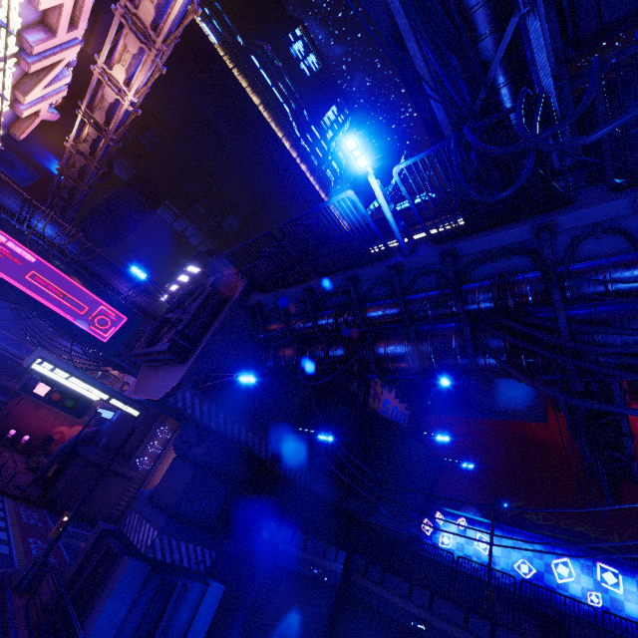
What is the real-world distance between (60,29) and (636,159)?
2478 cm

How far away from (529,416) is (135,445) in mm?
31921

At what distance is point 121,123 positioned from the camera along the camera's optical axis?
79.9 feet

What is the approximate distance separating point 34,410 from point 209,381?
145 ft

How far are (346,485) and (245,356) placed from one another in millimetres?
11265

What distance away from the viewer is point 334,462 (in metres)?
18.2

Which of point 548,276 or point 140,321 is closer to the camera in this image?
point 548,276

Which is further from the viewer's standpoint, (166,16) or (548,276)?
(166,16)

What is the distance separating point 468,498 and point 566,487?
5850 millimetres

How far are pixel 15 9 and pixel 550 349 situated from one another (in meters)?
23.3

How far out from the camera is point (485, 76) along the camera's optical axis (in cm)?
664

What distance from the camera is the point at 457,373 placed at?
28.8 ft

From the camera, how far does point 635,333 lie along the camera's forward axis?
19.4 ft

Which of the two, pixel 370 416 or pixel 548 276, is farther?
pixel 370 416

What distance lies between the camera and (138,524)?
12125 millimetres

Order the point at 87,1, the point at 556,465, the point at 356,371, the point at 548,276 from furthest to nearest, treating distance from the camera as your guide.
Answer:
the point at 556,465 > the point at 87,1 > the point at 356,371 > the point at 548,276

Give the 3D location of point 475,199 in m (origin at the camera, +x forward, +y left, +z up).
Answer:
(4.42, -2.16, 1.65)

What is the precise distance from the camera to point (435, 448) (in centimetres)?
2558

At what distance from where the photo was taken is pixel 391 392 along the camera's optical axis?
25906 millimetres

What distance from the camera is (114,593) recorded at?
9.59 metres

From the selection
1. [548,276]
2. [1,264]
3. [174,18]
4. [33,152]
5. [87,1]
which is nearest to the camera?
[548,276]

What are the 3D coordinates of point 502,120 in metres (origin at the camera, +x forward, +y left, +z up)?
(7.11, -4.10, 4.43)

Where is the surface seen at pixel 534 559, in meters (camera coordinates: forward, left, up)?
(17.61, -11.91, -13.29)
